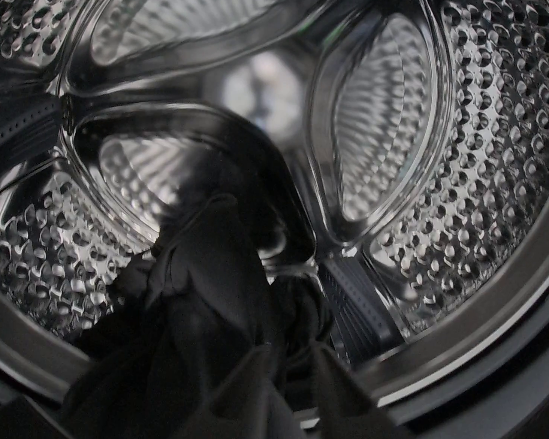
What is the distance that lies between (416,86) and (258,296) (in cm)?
32.9

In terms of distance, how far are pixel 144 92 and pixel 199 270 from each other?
189 millimetres

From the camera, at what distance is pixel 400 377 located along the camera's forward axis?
82mm

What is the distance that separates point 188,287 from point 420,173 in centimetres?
32.9

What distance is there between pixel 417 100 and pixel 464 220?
176 mm

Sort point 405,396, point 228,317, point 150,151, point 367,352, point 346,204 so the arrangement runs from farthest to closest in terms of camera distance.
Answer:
point 346,204 > point 150,151 > point 367,352 > point 228,317 > point 405,396

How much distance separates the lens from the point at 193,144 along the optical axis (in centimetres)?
20.3

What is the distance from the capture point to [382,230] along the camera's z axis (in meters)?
0.281

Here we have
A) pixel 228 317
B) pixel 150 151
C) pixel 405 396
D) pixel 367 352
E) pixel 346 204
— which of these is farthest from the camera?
pixel 346 204

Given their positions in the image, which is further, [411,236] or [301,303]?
[411,236]

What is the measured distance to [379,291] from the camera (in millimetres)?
231

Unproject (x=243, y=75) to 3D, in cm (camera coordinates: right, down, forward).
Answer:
(-2.9, -13.2, 15.8)

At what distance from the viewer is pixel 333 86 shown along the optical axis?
0.169 m

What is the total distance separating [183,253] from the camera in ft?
0.531

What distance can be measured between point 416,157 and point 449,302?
20.8 cm

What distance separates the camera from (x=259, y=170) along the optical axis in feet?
0.727

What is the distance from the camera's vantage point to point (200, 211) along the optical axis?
0.649ft

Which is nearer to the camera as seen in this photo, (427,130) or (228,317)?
(228,317)

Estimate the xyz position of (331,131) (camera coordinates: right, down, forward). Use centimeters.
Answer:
(6.0, -9.6, 19.8)

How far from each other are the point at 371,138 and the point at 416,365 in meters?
0.244

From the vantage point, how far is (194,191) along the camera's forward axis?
0.247 m

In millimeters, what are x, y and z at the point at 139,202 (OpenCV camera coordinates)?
(-189, -27, 244)

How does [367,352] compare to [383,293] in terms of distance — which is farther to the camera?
[383,293]
